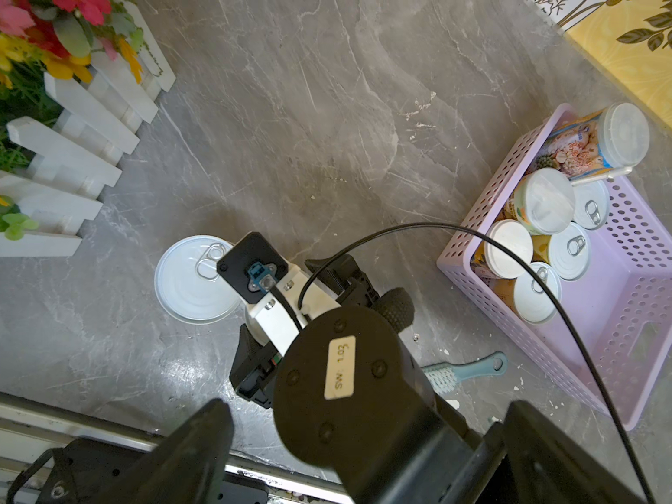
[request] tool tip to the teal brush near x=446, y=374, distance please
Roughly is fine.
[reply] 33 centimeters
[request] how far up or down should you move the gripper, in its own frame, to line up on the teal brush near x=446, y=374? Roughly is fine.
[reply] 22 centimeters down
